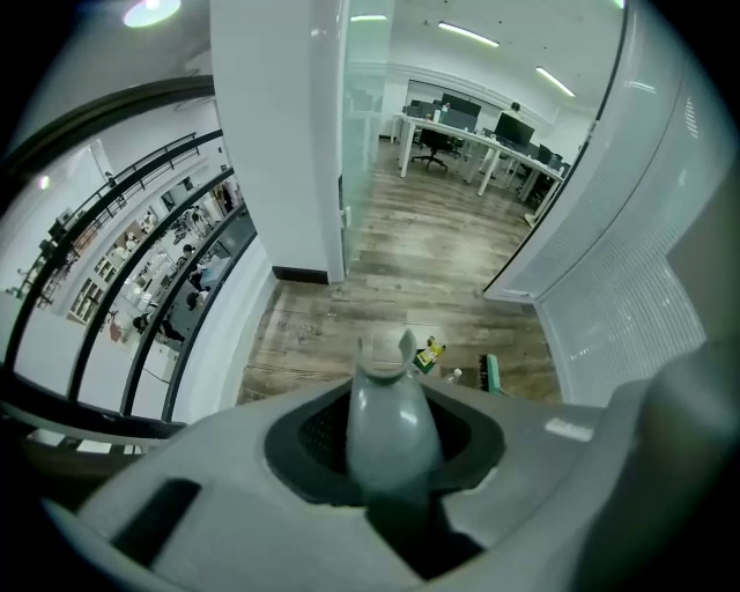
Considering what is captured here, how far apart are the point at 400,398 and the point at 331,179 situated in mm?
667

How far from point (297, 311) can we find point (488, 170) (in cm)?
296.0

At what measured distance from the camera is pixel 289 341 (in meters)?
0.776

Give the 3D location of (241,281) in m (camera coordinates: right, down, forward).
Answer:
(-0.740, -0.068, 0.830)

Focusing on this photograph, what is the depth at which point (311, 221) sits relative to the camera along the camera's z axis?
2.197 feet

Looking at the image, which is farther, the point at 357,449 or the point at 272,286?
the point at 272,286

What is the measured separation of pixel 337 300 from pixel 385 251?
512mm

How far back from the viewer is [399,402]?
0.251ft

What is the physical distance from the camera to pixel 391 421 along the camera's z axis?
7.0 cm

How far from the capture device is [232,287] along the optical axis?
80.2 centimetres

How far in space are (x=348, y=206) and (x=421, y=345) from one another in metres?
0.750

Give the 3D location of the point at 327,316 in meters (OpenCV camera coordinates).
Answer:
(-0.240, 0.116, 0.876)

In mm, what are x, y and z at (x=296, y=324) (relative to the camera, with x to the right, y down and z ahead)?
(-394, 155, 833)

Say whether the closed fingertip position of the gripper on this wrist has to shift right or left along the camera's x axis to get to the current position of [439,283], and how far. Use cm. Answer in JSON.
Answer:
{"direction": "right", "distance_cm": 41.1}

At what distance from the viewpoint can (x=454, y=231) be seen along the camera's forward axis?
58.09 inches

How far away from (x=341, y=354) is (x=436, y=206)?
1776mm

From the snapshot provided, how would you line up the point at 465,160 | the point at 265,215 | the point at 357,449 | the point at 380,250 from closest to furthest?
the point at 357,449 → the point at 265,215 → the point at 380,250 → the point at 465,160

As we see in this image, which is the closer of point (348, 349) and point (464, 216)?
point (348, 349)

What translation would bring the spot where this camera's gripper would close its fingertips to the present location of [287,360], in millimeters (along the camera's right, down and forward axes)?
(-408, 253, 615)

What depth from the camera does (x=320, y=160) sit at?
0.476 m

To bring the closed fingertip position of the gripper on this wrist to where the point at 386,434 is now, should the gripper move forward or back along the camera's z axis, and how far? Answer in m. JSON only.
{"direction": "back", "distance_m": 0.043}

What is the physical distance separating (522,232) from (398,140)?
444.4cm

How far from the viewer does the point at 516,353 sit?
0.833 m

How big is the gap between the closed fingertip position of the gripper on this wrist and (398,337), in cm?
76.3

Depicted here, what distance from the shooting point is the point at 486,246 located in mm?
1406

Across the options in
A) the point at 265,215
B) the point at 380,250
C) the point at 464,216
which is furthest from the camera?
the point at 464,216

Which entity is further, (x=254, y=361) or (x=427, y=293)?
(x=427, y=293)
